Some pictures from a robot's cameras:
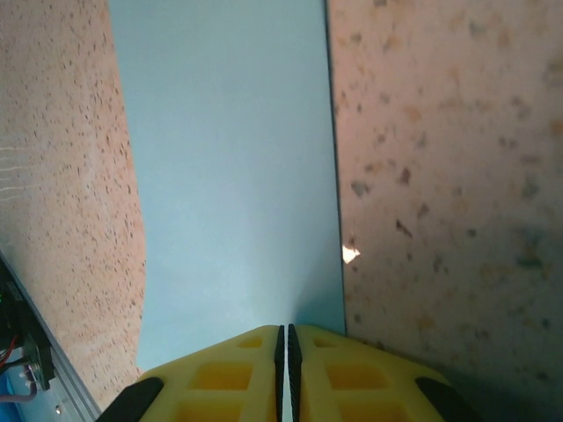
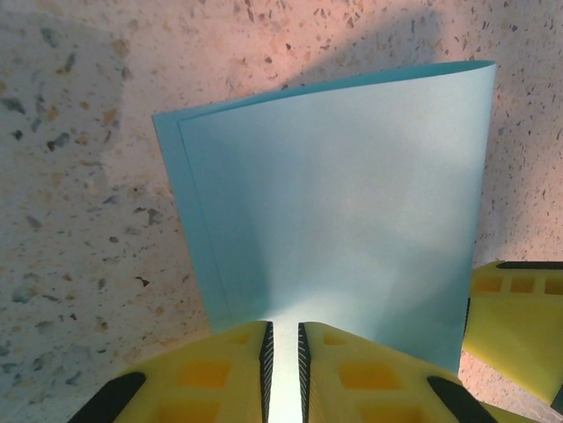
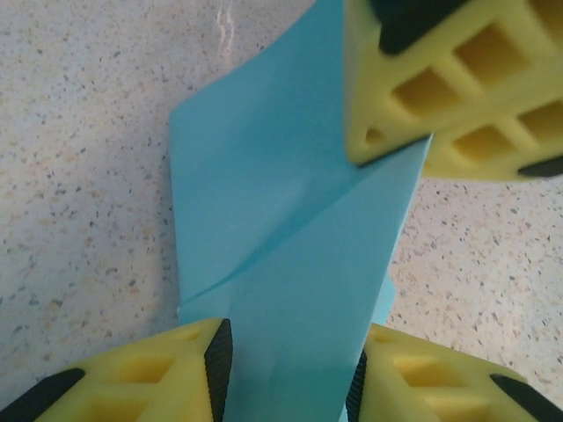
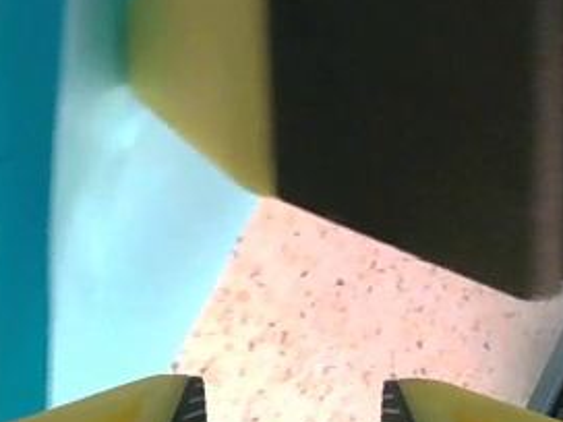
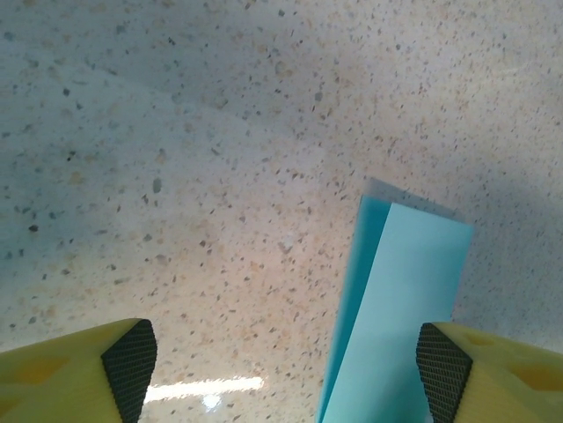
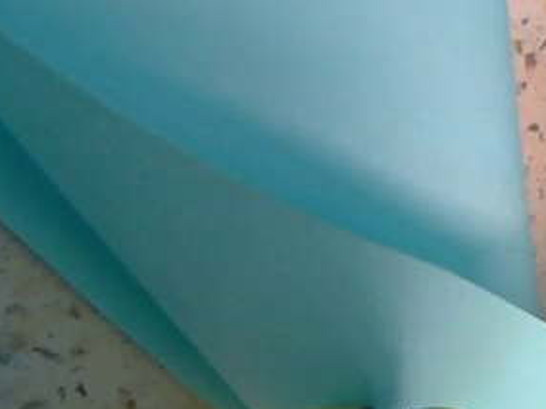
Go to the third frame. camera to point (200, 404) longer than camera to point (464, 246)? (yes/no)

no

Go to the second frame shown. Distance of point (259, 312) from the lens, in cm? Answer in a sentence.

Point (259, 312) appears at a camera distance of 9.8cm.

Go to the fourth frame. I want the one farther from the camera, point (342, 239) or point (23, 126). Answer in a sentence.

Of point (342, 239) and point (23, 126), the more distant from the viewpoint is point (342, 239).

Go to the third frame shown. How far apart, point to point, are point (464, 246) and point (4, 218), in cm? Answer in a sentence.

As the crow flies, point (464, 246) to point (4, 218) is 21.8cm.

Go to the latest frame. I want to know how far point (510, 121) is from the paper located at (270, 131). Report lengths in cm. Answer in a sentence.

A string stretched from point (510, 121) to the paper located at (270, 131) would measure 4.7cm.

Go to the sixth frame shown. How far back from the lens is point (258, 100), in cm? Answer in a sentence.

Along the camera's viewing axis, point (258, 100) is 8.8cm out.

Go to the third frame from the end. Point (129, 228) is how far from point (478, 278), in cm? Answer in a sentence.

A straight line from point (478, 278) to point (129, 228) would be 7.6cm long.

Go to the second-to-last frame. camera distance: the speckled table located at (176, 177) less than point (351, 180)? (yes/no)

yes

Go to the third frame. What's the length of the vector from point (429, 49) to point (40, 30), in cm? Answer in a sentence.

Between point (429, 49) and point (40, 30), the distance is 28.2cm.

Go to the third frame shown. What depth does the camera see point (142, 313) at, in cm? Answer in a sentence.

Point (142, 313) lies at roughly 13.4cm from the camera.

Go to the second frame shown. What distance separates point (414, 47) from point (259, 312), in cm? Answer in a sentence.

The direct distance between point (414, 47) and point (259, 312) works out to 9.2cm.

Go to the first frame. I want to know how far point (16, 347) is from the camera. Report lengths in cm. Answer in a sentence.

The camera sees point (16, 347) at a depth of 38.0cm.

